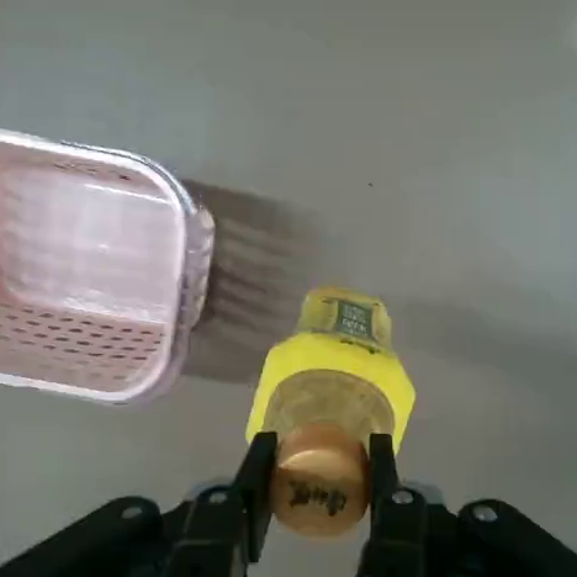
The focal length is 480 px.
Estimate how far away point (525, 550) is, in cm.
9.0
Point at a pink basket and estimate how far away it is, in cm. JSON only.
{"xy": [83, 247], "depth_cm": 52.5}
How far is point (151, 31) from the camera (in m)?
0.50
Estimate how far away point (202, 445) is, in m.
0.57
